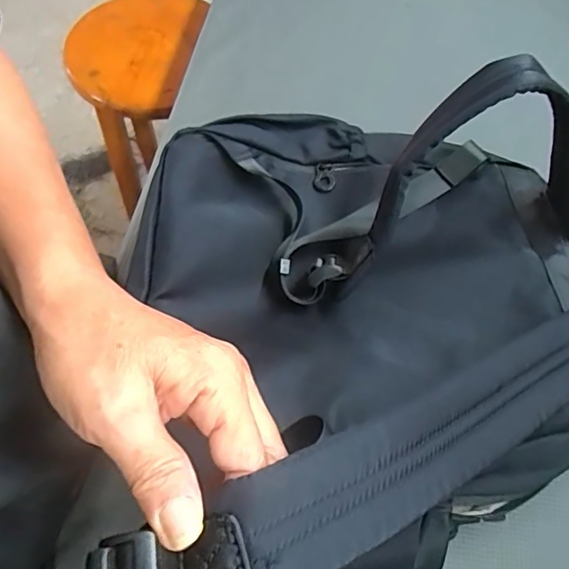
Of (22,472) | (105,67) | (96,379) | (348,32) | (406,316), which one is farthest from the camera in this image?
(105,67)

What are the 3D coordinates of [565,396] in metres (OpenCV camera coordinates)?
(0.166, 0.066, 0.292)

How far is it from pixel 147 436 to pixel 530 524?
31.8 cm

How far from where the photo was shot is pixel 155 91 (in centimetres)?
86.6

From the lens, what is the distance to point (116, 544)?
0.629ft

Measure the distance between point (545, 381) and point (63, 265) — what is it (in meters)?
0.254

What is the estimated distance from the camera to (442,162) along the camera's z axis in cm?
46.6

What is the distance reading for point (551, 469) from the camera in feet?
1.115

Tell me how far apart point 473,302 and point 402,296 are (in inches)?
2.15

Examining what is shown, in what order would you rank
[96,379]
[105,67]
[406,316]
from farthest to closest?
[105,67] > [406,316] > [96,379]

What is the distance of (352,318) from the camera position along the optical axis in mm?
385

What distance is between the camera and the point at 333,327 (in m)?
0.378

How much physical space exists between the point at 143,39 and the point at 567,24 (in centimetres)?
71.0

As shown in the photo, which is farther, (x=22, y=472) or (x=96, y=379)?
(x=22, y=472)

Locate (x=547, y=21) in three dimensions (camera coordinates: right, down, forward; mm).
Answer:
(355, -356, 637)

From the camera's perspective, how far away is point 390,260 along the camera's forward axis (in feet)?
1.380

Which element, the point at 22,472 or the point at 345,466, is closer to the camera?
the point at 345,466

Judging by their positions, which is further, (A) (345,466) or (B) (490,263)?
(B) (490,263)

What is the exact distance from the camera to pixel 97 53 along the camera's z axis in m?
0.926

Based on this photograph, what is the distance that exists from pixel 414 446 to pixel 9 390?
6.91 inches

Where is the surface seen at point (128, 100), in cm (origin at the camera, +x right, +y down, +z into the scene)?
(-24.4, -29.9, 86.0)

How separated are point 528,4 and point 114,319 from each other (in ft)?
2.377

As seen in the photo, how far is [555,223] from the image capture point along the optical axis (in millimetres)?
418
